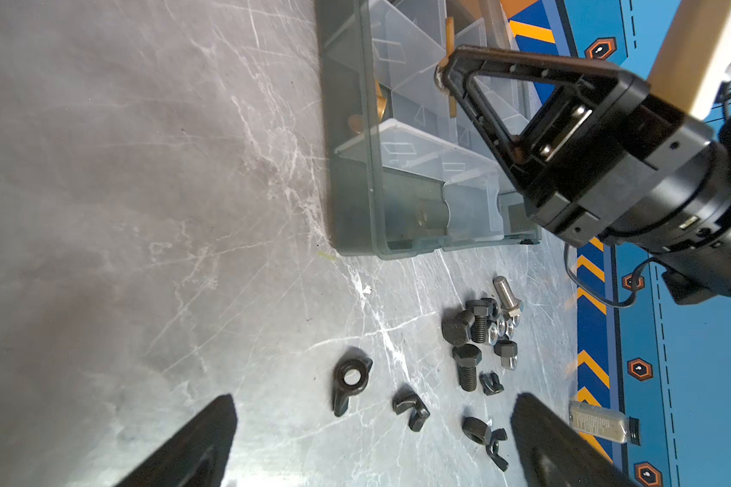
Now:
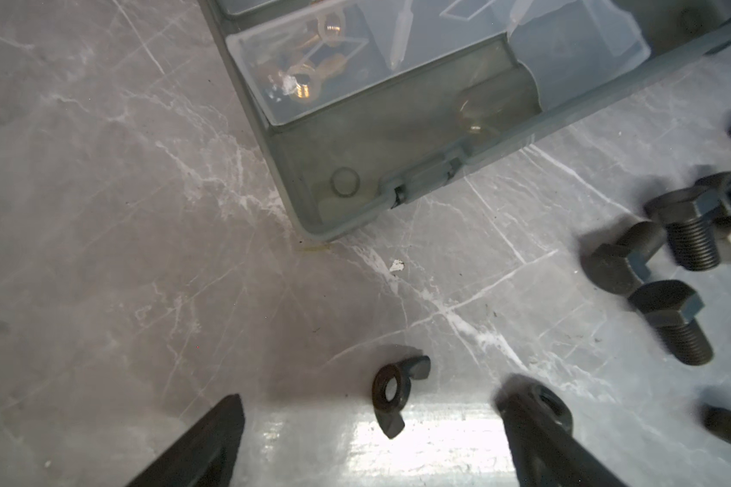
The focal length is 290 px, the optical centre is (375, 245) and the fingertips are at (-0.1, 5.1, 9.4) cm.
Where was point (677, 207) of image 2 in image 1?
[480, 308]
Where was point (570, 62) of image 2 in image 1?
[471, 219]
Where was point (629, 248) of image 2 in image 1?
[467, 321]
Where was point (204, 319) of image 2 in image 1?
[222, 278]
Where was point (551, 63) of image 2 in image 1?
[463, 213]
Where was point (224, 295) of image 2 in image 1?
[248, 264]
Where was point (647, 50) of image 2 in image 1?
[502, 236]
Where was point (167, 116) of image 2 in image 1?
[250, 83]
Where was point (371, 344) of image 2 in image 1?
[340, 342]
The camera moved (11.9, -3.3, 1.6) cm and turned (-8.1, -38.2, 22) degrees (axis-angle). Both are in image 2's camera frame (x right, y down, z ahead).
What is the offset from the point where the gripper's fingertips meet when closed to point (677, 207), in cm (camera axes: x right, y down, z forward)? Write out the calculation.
Same point in image 1: (480, 308)
Lens distortion: small
Without the rotation = (480, 308) rotated by (8.1, 38.2, -22) degrees = (857, 162)
Disparity in x = 857 - 677 = 180 px
Pixels from centre = 857 - 375 = 482 px
Depth = (focal length * move right - pixels from centre * move ahead) / disparity = (290 * 11.9 - 482 * 1.6) / 180 = (3451 - 771.2) / 180 = 2679.8 / 180 = 14.9 cm
Right of the camera ~ 15.6 cm
Down from the camera ~ -1.8 cm
Offset = (right, down, depth) - fingertips = (15.6, -1.8, 14.9) - (-0.1, 5.1, 9.4) = (15.7, -6.9, 5.5) cm
Between the fingers? no
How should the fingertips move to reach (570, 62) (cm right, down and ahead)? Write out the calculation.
Same point in image 1: (471, 219)
Lens distortion: small
Without the rotation = (471, 219) rotated by (8.1, 38.2, -22) degrees = (770, 26)
Disparity in x = 770 - 570 = 200 px
Pixels from centre = 770 - 375 = 395 px
Depth = (focal length * move right - pixels from centre * move ahead) / disparity = (290 * 11.9 - 395 * 1.6) / 200 = (3451 - 632) / 200 = 2819 / 200 = 14.1 cm
Right of the camera ~ 9.5 cm
Down from the camera ~ -8.3 cm
Offset = (right, down, depth) - fingertips = (9.5, -8.3, 14.1) - (-0.1, 5.1, 9.4) = (9.6, -13.4, 4.7) cm
Between the fingers? no
